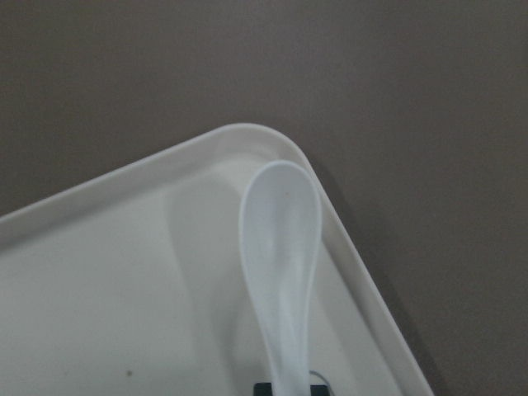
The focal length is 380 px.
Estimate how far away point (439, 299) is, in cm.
19.4
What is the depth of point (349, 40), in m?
0.23
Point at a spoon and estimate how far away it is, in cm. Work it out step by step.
Pixel: (282, 248)
Edges: (244, 278), (314, 278)
Size in the image = 314 - 244 = 70 px
Real size ≈ 3.4 cm
Depth = focal length · real size / size in the image = 380 · 3.4 / 70 = 18.5 cm
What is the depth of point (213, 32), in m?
0.22
